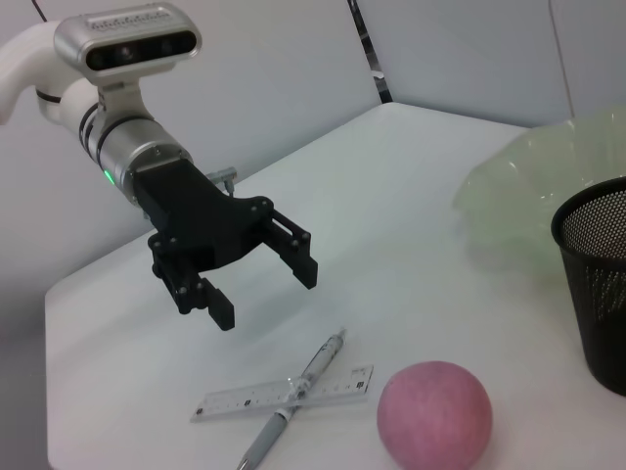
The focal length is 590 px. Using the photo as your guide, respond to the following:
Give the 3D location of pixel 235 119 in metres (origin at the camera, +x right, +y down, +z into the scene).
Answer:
(-0.132, -0.183, 0.929)

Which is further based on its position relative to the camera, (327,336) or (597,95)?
(597,95)

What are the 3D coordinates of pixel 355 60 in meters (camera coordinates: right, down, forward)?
(0.058, -0.288, 0.968)

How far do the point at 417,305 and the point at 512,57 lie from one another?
0.34 meters

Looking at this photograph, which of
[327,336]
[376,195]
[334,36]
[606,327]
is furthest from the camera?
[334,36]

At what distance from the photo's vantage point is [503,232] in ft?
1.53

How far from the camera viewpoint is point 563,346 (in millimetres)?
403

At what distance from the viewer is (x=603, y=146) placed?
53.7 cm

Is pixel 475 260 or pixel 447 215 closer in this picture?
pixel 475 260

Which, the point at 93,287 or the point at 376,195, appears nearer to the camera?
the point at 376,195

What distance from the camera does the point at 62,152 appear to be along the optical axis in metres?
0.84

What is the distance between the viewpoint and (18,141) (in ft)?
2.68

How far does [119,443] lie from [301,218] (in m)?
0.34

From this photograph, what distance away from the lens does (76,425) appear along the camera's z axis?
0.54 m

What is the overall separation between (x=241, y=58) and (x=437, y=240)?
1.588 feet

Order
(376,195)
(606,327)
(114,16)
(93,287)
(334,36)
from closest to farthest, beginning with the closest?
(606,327) → (114,16) → (376,195) → (93,287) → (334,36)

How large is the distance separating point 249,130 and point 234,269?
1.088 feet

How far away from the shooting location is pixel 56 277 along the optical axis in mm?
885

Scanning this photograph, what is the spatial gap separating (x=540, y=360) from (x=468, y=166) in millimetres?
325

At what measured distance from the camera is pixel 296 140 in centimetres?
98.0

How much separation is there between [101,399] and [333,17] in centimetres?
65.7

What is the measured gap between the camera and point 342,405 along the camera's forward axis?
434 millimetres

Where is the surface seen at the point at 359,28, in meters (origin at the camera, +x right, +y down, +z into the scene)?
(0.063, -0.332, 0.951)
